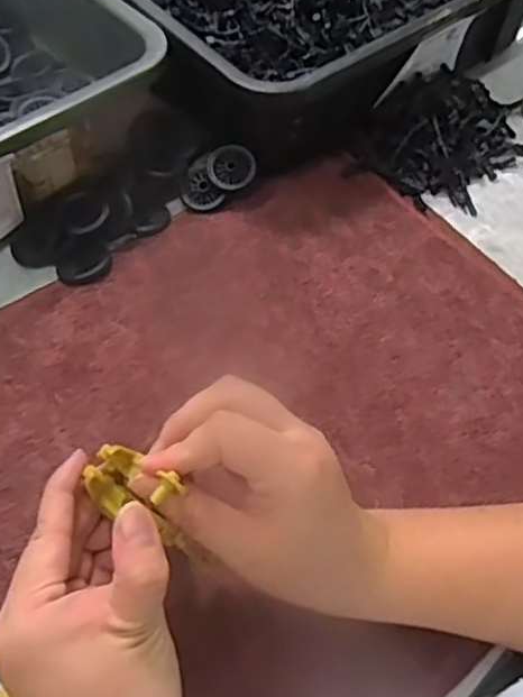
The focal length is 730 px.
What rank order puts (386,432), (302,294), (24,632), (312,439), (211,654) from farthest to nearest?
(302,294) > (386,432) > (211,654) > (312,439) > (24,632)

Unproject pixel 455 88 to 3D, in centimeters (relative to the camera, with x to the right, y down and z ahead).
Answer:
(15.9, -21.4, 58.4)

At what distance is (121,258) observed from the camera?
515mm

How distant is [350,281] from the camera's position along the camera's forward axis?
513 millimetres

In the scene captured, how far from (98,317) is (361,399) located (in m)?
0.181

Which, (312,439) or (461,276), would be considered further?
(461,276)

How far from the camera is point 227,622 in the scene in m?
0.398

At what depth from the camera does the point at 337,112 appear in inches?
22.24

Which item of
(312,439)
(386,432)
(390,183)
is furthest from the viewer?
(390,183)

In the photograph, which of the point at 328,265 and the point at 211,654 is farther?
the point at 328,265

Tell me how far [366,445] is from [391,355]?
69 mm

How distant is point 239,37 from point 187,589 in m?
0.452

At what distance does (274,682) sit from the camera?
394mm

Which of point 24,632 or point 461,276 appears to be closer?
point 24,632

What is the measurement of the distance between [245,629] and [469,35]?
19.48 inches

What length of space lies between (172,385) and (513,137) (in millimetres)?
361

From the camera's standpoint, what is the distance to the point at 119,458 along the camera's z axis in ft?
1.089

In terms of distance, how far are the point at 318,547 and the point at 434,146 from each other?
0.360 metres

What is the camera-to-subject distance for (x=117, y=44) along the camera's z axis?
540 mm

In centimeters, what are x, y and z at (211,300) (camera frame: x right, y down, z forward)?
(-3.4, -3.3, 49.6)

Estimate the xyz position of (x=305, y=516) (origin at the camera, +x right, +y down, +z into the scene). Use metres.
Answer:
(0.018, 0.069, 0.310)

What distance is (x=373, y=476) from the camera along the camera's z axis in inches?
16.93

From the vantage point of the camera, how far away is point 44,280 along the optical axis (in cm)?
50.6
